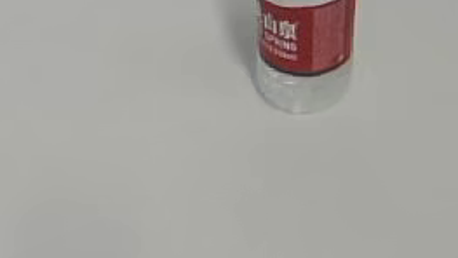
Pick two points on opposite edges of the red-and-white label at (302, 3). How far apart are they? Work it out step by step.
Physical size ≈ 5.5 cm
Edges: (260, 3), (354, 3)
Size in pixels = 354 - 260 = 94 px
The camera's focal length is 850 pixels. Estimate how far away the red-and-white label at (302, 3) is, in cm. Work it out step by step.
Distance from the camera = focal length * physical size / size in pixels = 850 * 5.5 / 94 = 49.7 cm
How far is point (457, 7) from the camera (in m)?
0.609
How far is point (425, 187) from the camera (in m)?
0.501
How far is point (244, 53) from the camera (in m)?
0.600
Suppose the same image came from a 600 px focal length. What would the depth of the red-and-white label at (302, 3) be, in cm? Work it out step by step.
Distance from the camera = focal length * physical size / size in pixels = 600 * 5.5 / 94 = 35.1 cm
